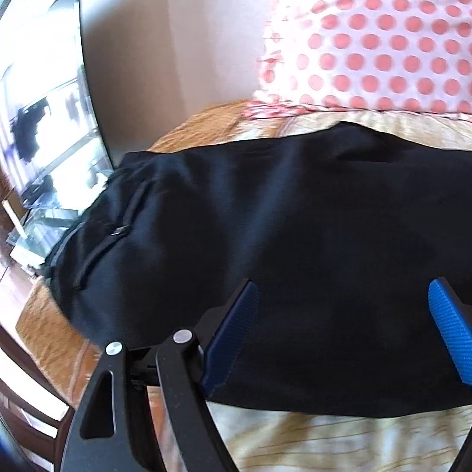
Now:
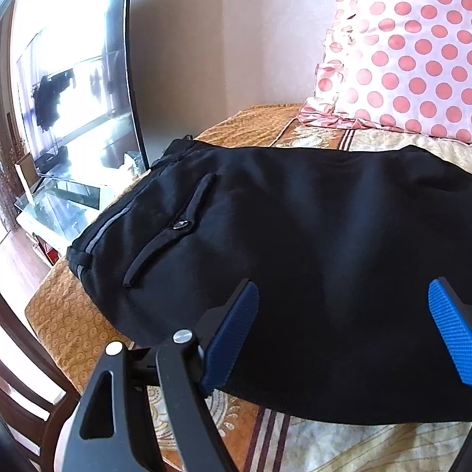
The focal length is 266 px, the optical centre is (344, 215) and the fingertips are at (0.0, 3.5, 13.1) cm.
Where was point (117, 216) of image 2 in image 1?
[75, 231]
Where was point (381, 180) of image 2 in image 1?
[300, 161]
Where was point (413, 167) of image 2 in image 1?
[338, 143]
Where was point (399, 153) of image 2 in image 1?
[326, 131]
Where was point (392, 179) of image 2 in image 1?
[311, 158]
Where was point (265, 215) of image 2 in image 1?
[184, 211]
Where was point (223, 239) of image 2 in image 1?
[148, 237]
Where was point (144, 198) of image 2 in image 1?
[96, 211]
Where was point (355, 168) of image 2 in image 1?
[276, 153]
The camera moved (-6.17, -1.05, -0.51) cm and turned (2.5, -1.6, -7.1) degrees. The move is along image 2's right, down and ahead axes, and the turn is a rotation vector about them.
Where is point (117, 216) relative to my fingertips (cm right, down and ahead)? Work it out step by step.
Match in image 1: (75, 231)
Lens distortion: too large to triangulate
Estimated depth: about 16.5 cm
Right of the camera: about -19.4 cm
Down from the camera: about 0.2 cm
Offset = (right, down, depth) - fingertips = (-19.4, 0.2, 16.5) - (0.0, 3.5, 13.1) = (-19.4, -3.3, 3.4) cm
Between the fingers? no
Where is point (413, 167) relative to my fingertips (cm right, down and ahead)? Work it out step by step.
Match in image 1: (338, 143)
Lens distortion: small
Without the rotation = (338, 143) rotated by (-2.5, 1.6, 7.1) degrees = (354, 156)
Disparity in x = 354 - 413 = -59 px
Pixels from centre = 354 - 344 = 10 px
Depth = (focal length * move right - pixels from centre * move ahead) / disparity = (266 * (-6.17) - 10 * (-0.51)) / (-59) = (-1641.22 - (-5.1)) / (-59) = -1636.12 / (-59) = 27.7 cm
Right of the camera: about 7.4 cm
Down from the camera: about -5.1 cm
Offset = (right, down, depth) - fingertips = (7.4, -5.1, 27.7) - (0.0, 3.5, 13.1) = (7.4, -8.6, 14.6) cm
Between the fingers? no
